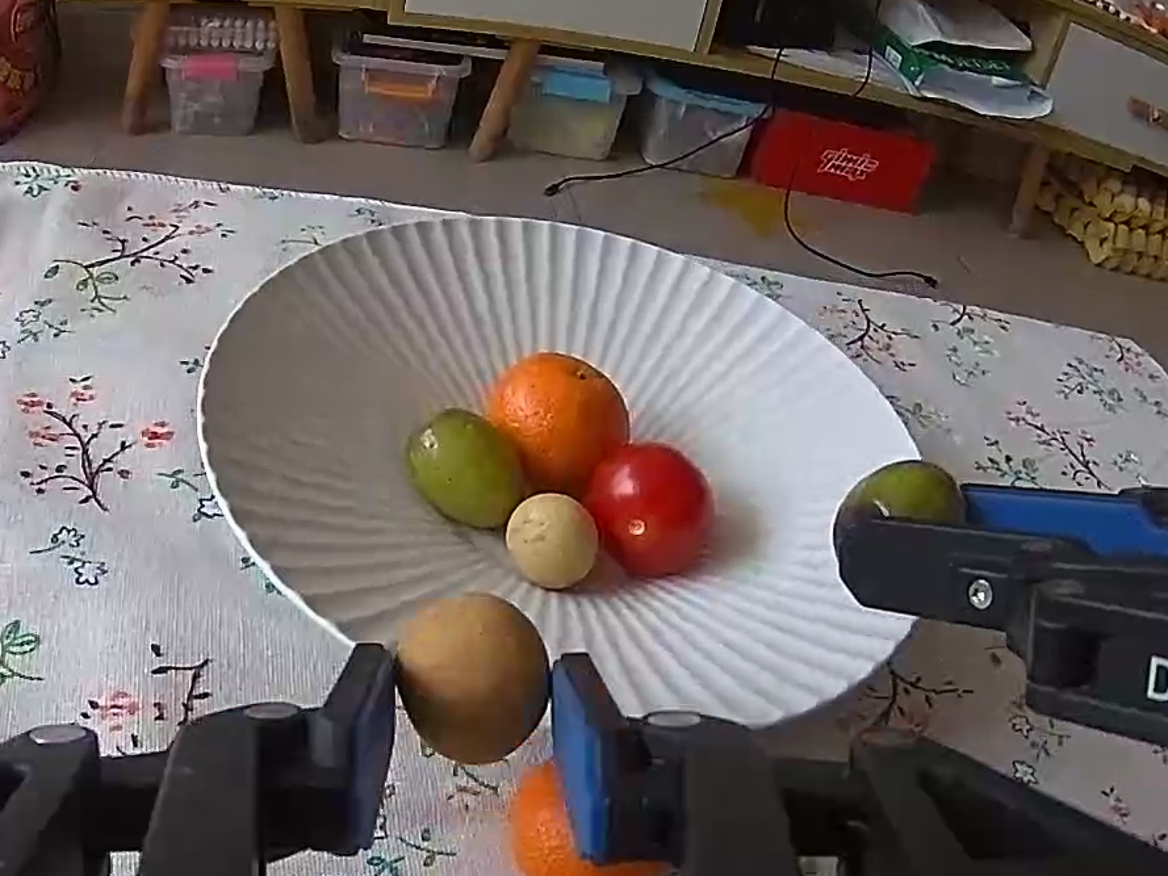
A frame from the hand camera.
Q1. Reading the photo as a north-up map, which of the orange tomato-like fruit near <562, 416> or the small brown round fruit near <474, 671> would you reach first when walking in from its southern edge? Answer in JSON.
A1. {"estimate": "the small brown round fruit"}

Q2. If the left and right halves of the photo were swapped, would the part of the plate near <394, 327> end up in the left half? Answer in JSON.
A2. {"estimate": "no"}

